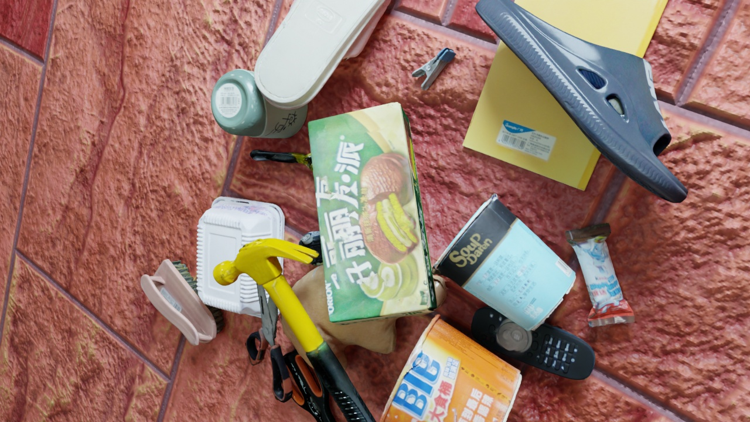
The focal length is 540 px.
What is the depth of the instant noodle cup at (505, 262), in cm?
57.0
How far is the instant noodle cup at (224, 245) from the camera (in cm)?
78.1
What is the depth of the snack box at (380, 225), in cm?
61.8
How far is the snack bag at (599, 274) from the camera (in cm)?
55.8
